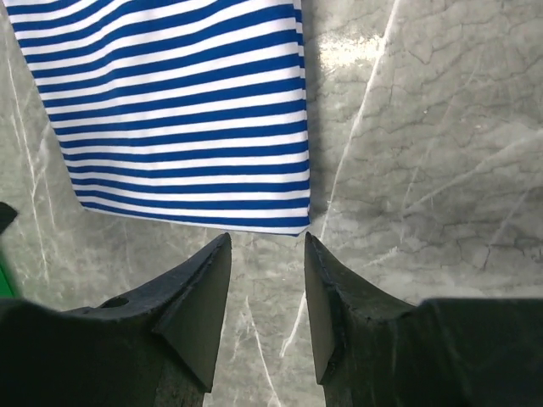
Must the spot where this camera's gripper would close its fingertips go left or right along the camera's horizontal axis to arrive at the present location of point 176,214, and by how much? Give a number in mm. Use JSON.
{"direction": "left", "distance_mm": 58}

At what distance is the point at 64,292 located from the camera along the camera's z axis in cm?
35.7

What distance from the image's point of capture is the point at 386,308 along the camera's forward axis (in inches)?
2.75

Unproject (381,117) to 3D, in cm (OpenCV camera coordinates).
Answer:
(4.7, -3.8, 15.0)

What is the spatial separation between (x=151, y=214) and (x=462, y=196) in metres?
0.179

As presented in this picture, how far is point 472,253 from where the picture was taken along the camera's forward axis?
150 millimetres

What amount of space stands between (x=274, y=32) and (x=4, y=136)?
0.307m

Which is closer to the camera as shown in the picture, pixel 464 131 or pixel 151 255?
pixel 464 131

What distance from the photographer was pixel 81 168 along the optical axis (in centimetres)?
23.7

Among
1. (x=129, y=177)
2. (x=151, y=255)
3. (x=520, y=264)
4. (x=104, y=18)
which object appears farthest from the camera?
(x=151, y=255)

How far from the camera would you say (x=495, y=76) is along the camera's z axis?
0.414 feet

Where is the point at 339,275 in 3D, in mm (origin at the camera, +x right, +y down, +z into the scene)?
(18, 21, 95)

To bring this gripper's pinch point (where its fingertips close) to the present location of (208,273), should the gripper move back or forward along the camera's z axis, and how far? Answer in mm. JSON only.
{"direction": "back", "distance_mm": 45}

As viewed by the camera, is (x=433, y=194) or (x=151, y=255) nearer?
(x=433, y=194)

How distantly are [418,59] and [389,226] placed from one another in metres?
0.076

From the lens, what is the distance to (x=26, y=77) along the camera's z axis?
265 mm

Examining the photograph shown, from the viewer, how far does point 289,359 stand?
227mm

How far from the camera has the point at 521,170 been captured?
0.132 metres

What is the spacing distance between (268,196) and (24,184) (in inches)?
11.28

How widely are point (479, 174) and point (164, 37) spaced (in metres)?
0.161

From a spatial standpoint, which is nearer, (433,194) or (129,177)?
(433,194)

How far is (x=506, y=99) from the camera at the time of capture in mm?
127

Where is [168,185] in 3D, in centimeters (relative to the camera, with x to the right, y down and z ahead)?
(-6.6, -1.0, 20.0)

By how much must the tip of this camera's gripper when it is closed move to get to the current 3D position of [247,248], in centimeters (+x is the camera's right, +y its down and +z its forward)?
(-1.4, 1.2, 6.3)

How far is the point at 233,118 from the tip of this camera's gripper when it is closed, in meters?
0.064

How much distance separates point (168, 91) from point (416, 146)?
0.418 ft

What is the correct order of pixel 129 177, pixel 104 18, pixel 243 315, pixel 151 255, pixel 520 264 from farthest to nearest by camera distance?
pixel 151 255 → pixel 243 315 → pixel 129 177 → pixel 104 18 → pixel 520 264
